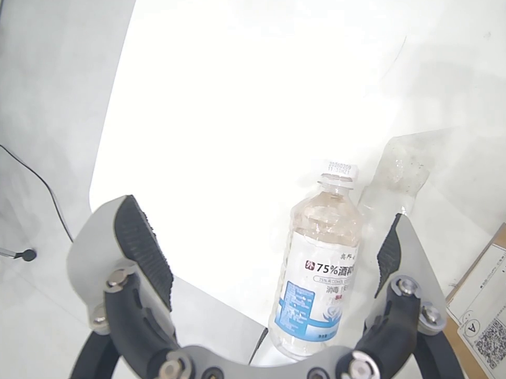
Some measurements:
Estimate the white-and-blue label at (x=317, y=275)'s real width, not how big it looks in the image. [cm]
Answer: approx. 5.1 cm
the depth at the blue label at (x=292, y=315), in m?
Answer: approx. 0.214 m
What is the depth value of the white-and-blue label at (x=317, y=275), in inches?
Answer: approx. 8.0 in
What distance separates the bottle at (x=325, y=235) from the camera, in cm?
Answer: approx. 19.9 cm
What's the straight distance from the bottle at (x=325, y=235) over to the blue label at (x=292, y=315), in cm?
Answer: approx. 7.7 cm
